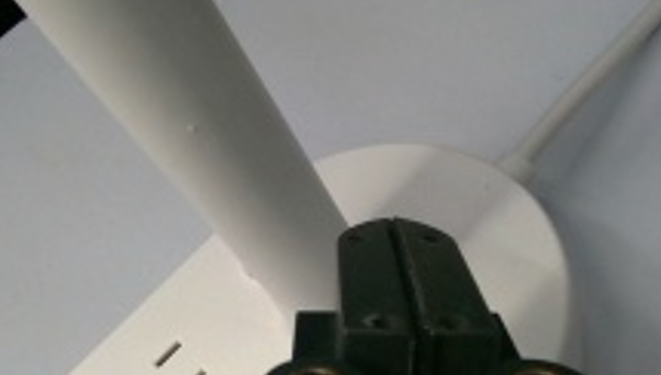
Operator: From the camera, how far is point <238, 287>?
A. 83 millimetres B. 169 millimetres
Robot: B. 169 millimetres
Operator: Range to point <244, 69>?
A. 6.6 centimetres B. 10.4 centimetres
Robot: B. 10.4 centimetres
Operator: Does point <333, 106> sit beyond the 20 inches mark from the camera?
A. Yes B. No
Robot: B. No
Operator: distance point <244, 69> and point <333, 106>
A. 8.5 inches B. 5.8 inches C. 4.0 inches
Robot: B. 5.8 inches
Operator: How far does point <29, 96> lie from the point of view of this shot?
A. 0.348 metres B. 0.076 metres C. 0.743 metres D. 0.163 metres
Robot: A. 0.348 metres
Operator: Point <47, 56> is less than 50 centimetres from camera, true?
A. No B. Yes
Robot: B. Yes
